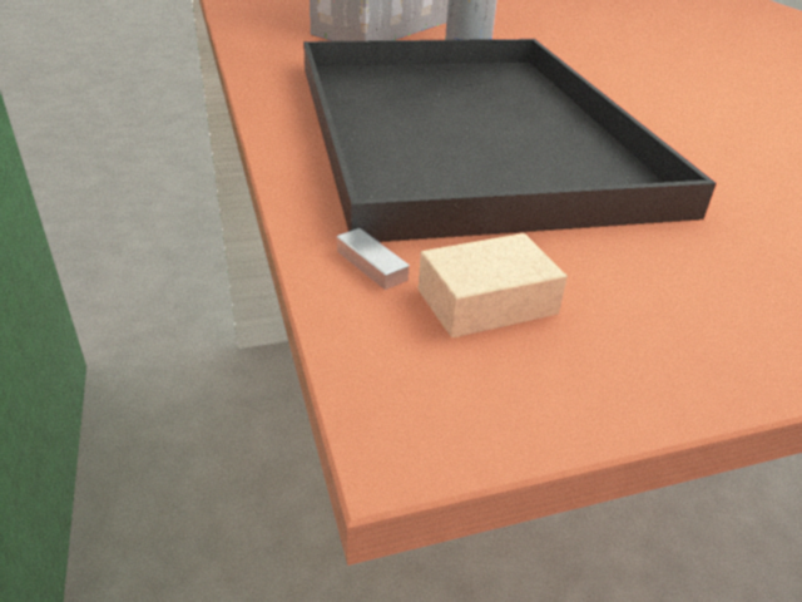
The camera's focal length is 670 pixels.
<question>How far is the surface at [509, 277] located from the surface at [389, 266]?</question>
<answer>~0.072m</answer>
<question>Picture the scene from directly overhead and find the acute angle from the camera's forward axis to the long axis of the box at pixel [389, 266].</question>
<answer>~40°</answer>
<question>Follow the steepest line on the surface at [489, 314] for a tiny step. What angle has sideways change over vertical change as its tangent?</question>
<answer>~0°</answer>
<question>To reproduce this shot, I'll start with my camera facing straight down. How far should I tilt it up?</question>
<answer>~54°</answer>
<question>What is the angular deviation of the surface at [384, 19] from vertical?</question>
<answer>~0°</answer>
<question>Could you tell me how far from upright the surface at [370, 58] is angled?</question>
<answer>~2°</answer>
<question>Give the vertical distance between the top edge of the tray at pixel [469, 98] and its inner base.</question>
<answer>~0.024m</answer>
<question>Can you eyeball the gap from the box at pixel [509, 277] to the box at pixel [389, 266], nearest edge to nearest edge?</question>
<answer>~0.010m</answer>
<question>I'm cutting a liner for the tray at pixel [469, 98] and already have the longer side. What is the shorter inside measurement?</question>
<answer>~0.244m</answer>
